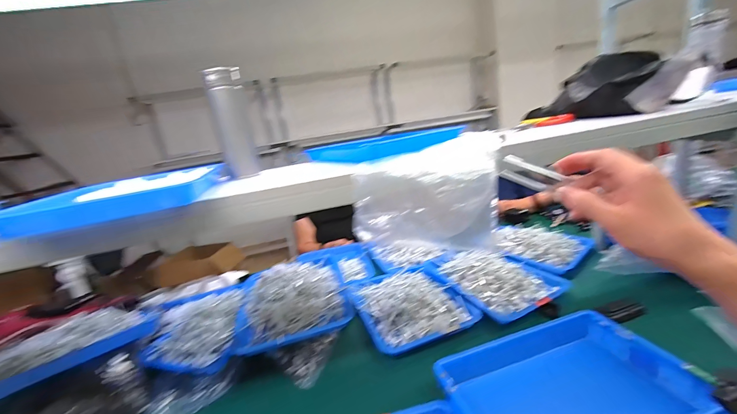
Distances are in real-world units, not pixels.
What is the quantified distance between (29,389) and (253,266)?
6.446 feet

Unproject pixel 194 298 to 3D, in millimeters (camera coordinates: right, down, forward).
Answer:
(-496, 262, 905)

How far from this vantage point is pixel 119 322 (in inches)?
28.31

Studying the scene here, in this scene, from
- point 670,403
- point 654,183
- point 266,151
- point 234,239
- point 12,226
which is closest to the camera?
point 654,183

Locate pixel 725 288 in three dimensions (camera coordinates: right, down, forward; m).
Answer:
(0.240, 0.055, 0.212)

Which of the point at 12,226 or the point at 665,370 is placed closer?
the point at 12,226

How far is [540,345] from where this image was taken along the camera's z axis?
0.64 meters

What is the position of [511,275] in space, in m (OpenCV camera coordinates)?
(0.376, 0.179, 0.831)

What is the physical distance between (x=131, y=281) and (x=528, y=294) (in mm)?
2591

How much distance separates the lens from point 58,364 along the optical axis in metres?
0.60

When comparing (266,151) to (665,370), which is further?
(266,151)

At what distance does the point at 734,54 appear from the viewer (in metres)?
0.80

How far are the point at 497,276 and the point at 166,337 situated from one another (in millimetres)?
824

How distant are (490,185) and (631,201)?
247 millimetres

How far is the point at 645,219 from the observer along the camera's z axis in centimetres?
23.3

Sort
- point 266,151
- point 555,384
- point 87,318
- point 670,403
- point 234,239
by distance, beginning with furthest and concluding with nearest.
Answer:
point 266,151, point 234,239, point 87,318, point 555,384, point 670,403

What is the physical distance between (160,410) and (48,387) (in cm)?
19.7

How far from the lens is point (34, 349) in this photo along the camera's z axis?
24.44 inches

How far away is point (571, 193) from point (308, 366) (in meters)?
0.61

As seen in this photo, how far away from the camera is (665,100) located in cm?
67.7

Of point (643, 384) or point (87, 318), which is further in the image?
point (87, 318)

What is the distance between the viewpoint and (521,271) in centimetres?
86.9

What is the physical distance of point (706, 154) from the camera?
1232mm
